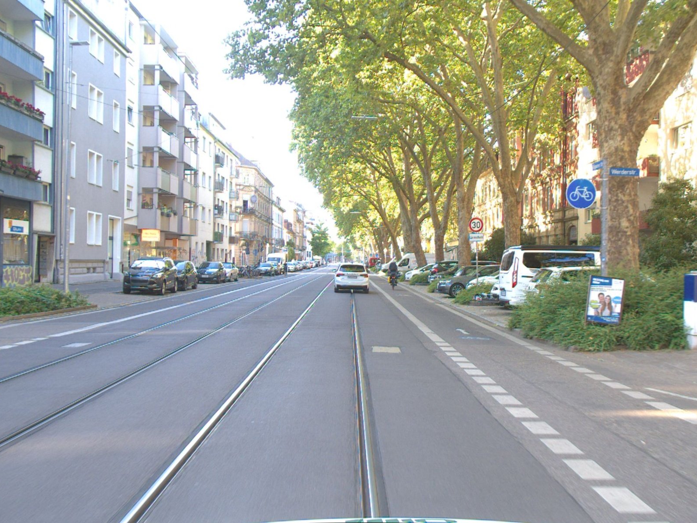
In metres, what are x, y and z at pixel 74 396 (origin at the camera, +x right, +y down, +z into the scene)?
(-3.11, 1.46, 8.08)

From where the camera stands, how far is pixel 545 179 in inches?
2341

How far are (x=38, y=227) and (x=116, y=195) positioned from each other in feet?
35.8

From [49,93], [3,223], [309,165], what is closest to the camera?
[3,223]

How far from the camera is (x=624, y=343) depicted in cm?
1289

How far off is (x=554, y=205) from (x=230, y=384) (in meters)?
52.3

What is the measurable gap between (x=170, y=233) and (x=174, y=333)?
4467 centimetres

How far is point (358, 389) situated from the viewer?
8.54 m

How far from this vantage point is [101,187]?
138 ft

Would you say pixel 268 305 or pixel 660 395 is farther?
pixel 268 305

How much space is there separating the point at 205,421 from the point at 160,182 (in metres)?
45.6

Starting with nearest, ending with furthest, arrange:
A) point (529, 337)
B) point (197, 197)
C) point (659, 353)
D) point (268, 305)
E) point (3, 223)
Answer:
point (659, 353)
point (529, 337)
point (268, 305)
point (3, 223)
point (197, 197)

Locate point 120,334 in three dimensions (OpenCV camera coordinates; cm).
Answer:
(-465, 142, 1445)

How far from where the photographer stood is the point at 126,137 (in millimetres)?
47107

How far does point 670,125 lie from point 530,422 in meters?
35.0

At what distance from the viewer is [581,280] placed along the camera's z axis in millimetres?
15753

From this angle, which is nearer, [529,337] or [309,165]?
[529,337]

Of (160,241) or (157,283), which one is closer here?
(157,283)

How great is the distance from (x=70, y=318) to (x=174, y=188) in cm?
3615

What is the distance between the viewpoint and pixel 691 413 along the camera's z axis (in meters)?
7.50

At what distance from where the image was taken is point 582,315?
1419cm

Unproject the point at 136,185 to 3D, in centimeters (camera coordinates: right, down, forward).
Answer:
(-1485, -505, 4963)

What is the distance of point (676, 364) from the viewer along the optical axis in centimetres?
1156
